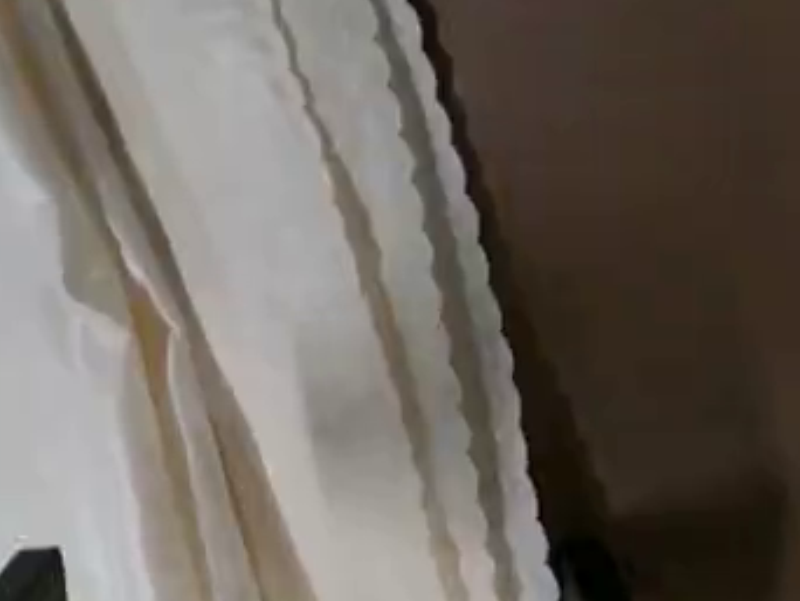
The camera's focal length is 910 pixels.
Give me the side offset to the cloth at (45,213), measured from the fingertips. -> 0.053 m to the left
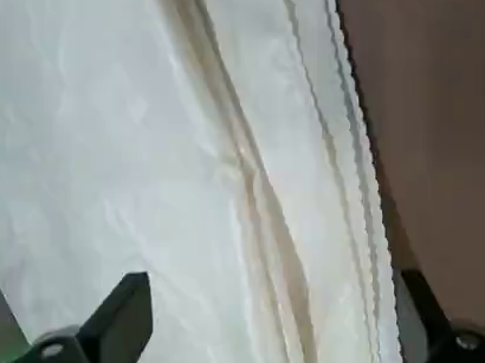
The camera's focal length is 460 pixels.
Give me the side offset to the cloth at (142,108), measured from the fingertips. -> 0.086 m to the left
